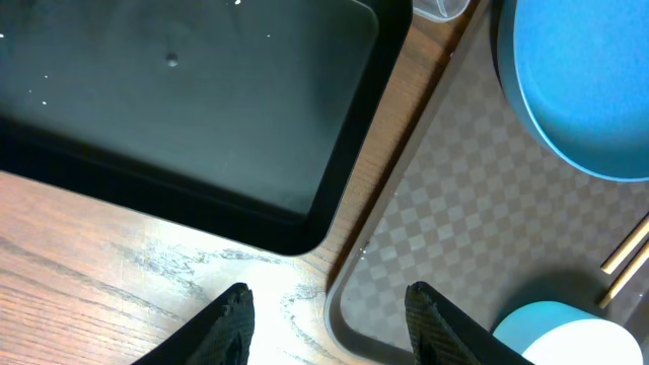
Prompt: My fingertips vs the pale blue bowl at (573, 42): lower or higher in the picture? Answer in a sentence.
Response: In the picture, the fingertips appear lower than the pale blue bowl at (573, 42).

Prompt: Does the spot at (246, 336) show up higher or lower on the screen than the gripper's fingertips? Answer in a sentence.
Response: In the camera image, the spot at (246, 336) appears lower than the gripper's fingertips.

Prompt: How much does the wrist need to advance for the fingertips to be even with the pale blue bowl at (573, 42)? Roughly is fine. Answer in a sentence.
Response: The remaining forward travel before the fingers are even with the pale blue bowl at (573, 42) is 20 centimeters.

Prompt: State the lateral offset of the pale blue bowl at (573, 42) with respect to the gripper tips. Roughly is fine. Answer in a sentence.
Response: Lining my fingers up with the pale blue bowl at (573, 42) takes a sideways move of 19 centimeters to the right.

